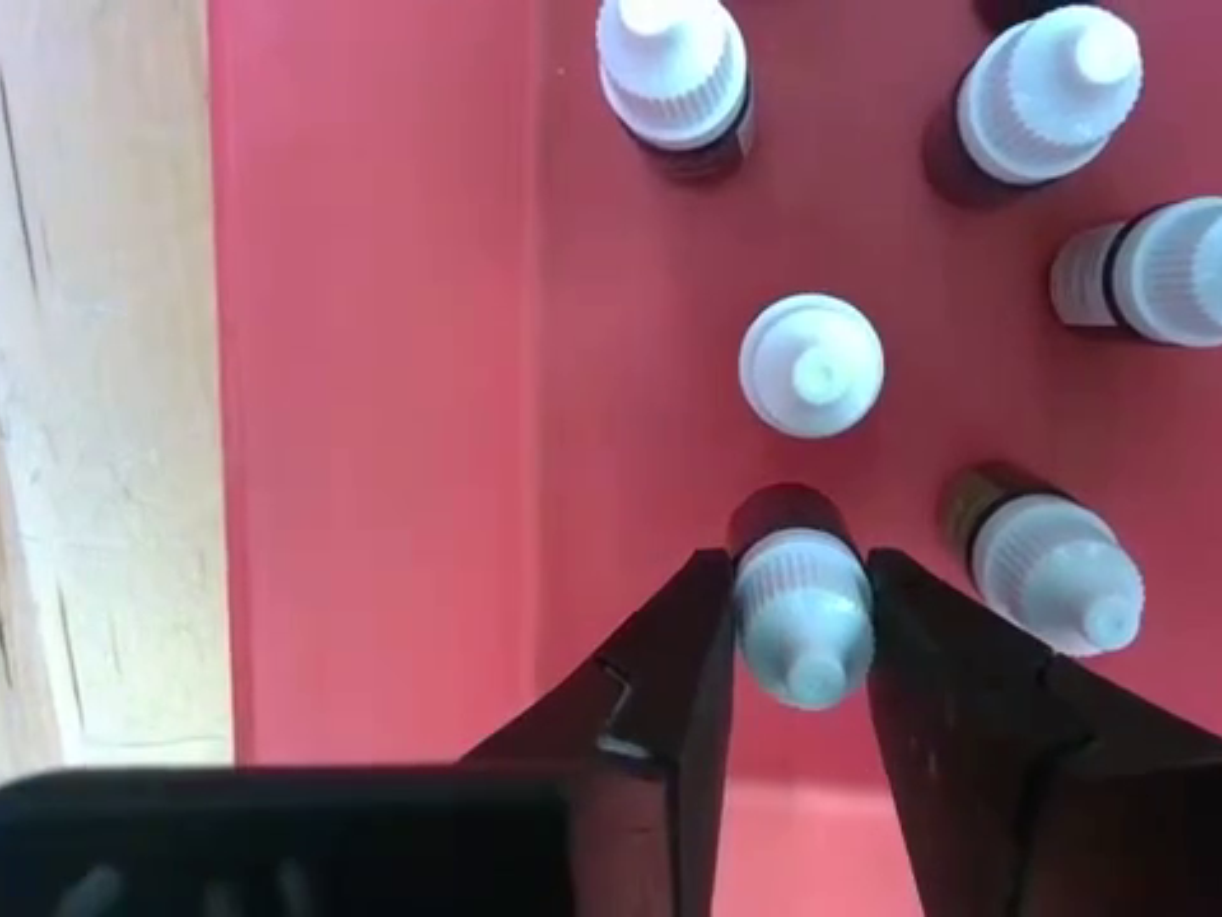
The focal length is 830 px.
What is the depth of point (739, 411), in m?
0.135
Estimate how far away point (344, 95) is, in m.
0.081
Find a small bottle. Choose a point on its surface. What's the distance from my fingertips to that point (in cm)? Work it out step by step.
Where the fingertips would meet: at (814, 597), depth ~ 10.9 cm
Small bottle: at (673, 59), depth ~ 8.7 cm
Ahead = object depth - fingertip depth = 8.7 - 10.9 = -2.2 cm
Right of the fingertips ~ -1.7 cm
Down from the fingertips ~ -6.0 cm
Total distance = sqrt(ahead**2 + right**2 + down**2) = sqrt((-2.2)**2 + (-1.7)**2 + (-6.0)**2) = 6.6 cm
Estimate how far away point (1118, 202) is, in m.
0.127
